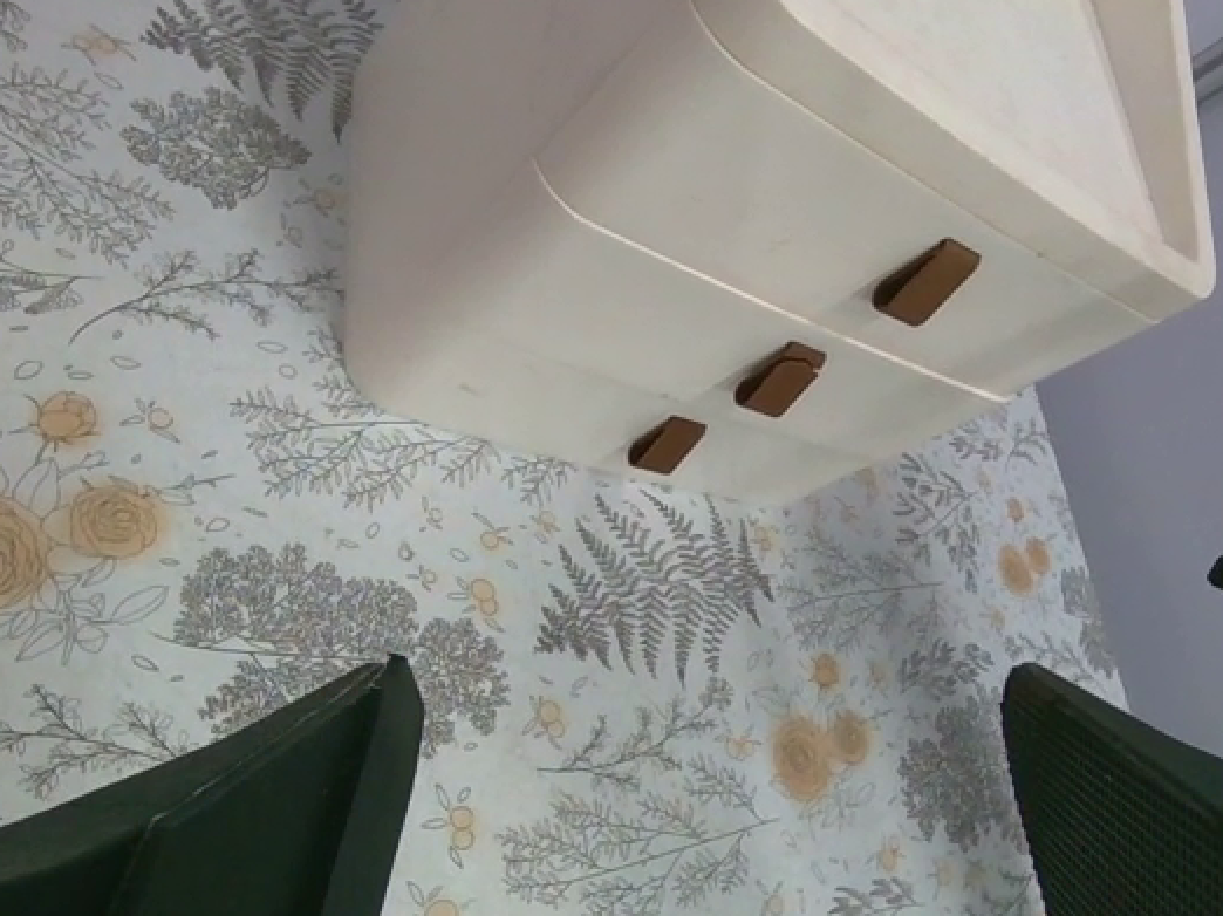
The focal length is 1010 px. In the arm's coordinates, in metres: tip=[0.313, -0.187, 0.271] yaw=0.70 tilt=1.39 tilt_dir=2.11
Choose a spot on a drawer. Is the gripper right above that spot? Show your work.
Drawer: at (689, 160)
Spot straight below the gripper: (187, 873)
Error right in the picture ≈ 0.044 m
Error up in the picture ≈ 0.187 m
Picture right, in the arm's axes = (cos(yaw), sin(yaw)) = (cos(0.70), sin(0.70)) = (0.765, 0.644)
Picture up, in the arm's axes = (-sin(yaw), cos(yaw)) = (-0.644, 0.765)
Move = error right × picture right + error up × picture up = 0.044 × (0.765, 0.644) + 0.187 × (-0.644, 0.765) = (-0.087, 0.171) m
Goal = tip + move = (0.313, -0.187) + (-0.087, 0.171) = (0.226, -0.016) m
Length of the move = √((-0.087)² + 0.171²) = 0.192 m
Lined up (within 0.02 m)? 0.192 ≥ 0.02, so no
